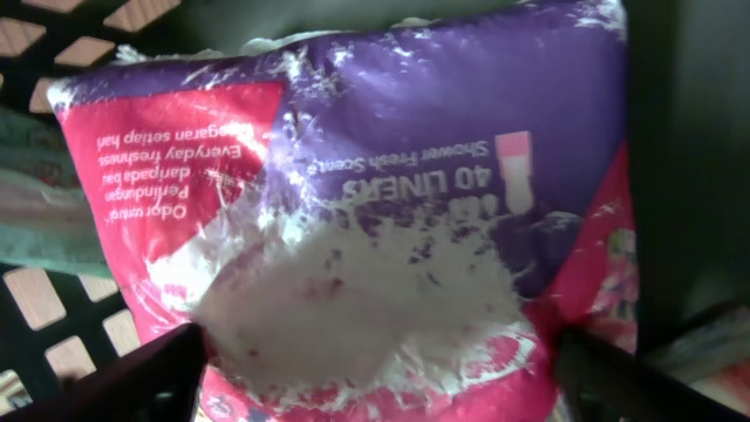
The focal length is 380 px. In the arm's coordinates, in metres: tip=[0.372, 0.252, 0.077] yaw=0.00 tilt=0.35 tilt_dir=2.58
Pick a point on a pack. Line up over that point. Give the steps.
Pack: pixel (387, 201)
Going straight down, the gripper lands at: (374, 346)
Gap right in the image ≈ 0.003 m
Gap up in the image ≈ 0.038 m
Image right, in the arm's axes = (cos(yaw), sin(yaw)) = (cos(0.00), sin(0.00)) = (1.000, 0.000)
Image up, in the arm's axes = (-sin(yaw), cos(yaw)) = (0.000, 1.000)
Move = gap right * image right + gap up * image up = 0.003 * (1.000, 0.000) + 0.038 * (0.000, 1.000) = (0.003, 0.038) m
Goal = tip + move = (0.372, 0.252) + (0.003, 0.038) = (0.375, 0.290) m
Length of the move = sqrt(0.003^2 + 0.038^2) = 0.038 m
Lined up before moving (within 0.02 m)? 0.038 >= 0.02, so no
